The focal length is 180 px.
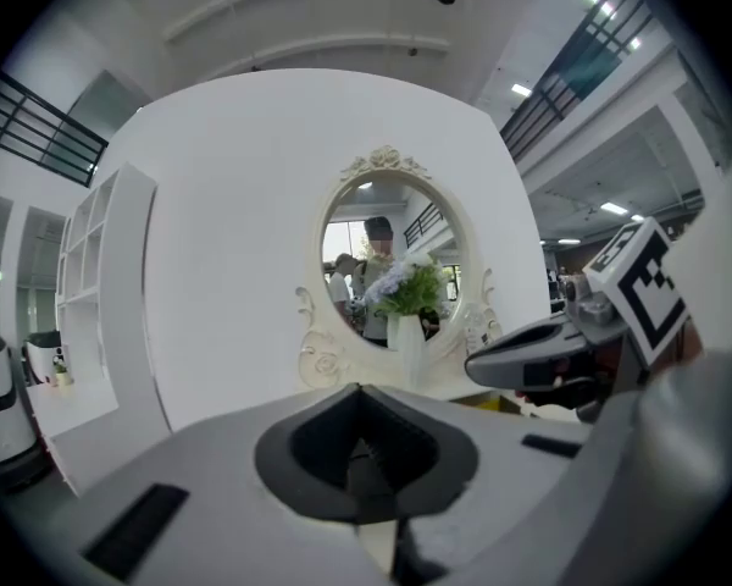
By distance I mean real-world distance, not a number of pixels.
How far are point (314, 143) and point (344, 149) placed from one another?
12.1cm

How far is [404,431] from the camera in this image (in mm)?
66

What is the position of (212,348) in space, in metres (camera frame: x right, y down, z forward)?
(-0.572, 0.209, 0.553)

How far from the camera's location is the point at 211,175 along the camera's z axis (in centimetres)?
54.4

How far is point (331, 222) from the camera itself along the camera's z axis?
564 mm

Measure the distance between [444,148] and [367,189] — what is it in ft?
1.201

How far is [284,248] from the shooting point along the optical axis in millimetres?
512

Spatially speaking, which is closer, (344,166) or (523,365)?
(523,365)

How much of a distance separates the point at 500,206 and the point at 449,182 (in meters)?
0.243

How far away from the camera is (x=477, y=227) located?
0.569 m

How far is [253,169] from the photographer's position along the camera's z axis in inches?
21.03

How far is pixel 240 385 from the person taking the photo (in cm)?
54.9

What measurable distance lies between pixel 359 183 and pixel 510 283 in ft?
2.099

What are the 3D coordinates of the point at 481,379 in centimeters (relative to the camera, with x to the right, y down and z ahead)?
(9.5, 7.1, 13.0)

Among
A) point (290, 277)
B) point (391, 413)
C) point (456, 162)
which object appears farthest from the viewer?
point (456, 162)

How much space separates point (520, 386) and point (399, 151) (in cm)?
69.9

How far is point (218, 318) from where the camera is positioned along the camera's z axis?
535 millimetres

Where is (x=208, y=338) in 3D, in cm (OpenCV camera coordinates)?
(-59.1, 17.3, 55.1)

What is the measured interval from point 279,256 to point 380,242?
31.3 cm

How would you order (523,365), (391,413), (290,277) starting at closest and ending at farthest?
1. (391,413)
2. (523,365)
3. (290,277)

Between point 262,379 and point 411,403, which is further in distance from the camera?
point 262,379

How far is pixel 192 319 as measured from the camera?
0.544 meters

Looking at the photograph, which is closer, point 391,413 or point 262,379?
point 391,413
